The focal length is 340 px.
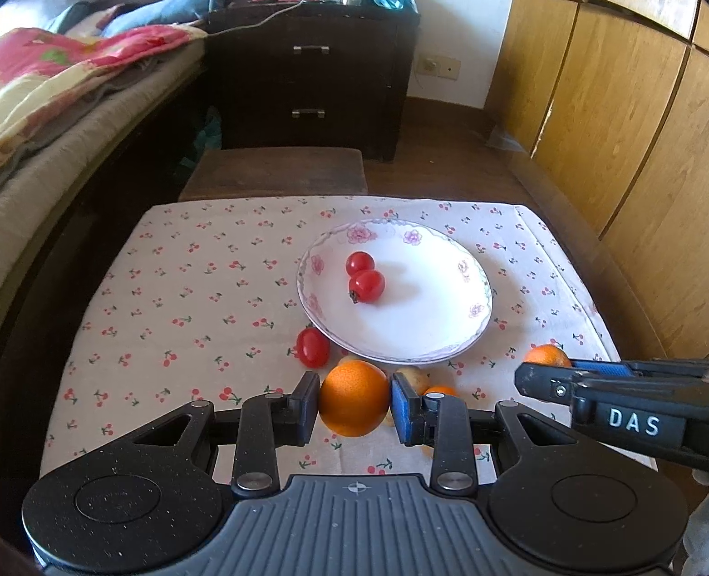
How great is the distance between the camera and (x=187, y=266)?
347 mm

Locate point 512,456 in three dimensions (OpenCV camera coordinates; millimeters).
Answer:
(38, 41, 69)

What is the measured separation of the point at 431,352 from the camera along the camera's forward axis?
27.9cm

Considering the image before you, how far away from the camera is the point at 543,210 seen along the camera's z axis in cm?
96.2

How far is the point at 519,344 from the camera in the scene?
1.025ft

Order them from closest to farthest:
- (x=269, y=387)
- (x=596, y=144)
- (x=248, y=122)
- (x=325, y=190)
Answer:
(x=269, y=387)
(x=325, y=190)
(x=596, y=144)
(x=248, y=122)

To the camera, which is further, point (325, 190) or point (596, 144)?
point (596, 144)

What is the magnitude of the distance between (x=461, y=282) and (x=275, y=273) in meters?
0.195

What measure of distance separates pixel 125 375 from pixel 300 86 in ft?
2.811

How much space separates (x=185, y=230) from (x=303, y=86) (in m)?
0.652

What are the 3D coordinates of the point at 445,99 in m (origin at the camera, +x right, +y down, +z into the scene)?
(0.375, -0.789, 1.228)

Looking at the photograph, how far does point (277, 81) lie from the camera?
31.27 inches

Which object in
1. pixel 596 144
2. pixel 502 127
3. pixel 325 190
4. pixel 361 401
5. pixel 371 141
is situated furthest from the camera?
pixel 502 127

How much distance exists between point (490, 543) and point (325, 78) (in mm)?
991

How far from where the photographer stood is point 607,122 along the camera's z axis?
0.614 meters

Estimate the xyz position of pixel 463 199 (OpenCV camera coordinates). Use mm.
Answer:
(322, -266, 955)

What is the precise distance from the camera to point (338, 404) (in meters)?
0.131

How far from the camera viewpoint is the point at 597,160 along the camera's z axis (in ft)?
2.231

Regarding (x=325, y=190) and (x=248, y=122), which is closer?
(x=325, y=190)

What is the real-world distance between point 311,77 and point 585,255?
89.2 cm

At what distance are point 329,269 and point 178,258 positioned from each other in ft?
0.586

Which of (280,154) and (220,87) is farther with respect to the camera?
(220,87)

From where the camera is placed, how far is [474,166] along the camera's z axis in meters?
1.110
